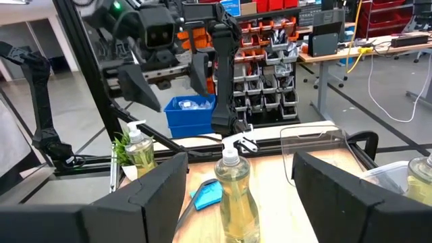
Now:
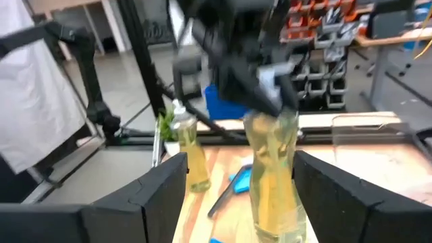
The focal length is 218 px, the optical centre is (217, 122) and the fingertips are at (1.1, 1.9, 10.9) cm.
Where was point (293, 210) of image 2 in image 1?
[251, 217]
